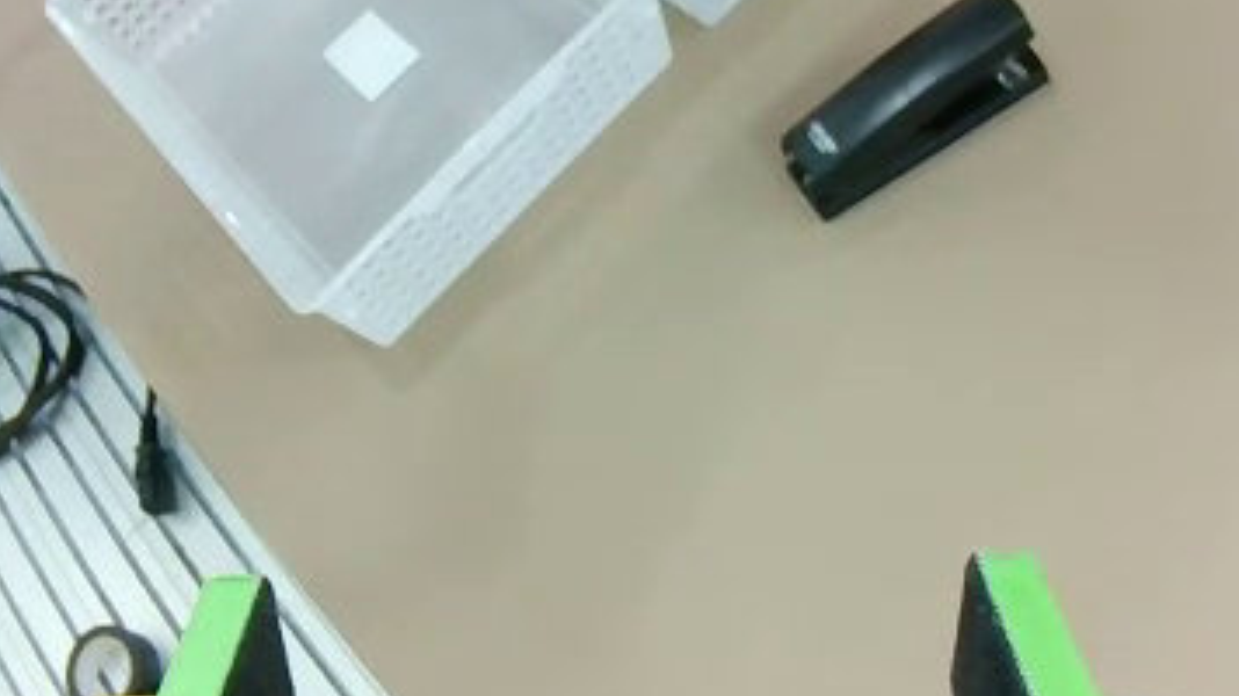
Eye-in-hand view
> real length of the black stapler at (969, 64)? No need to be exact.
5 inches
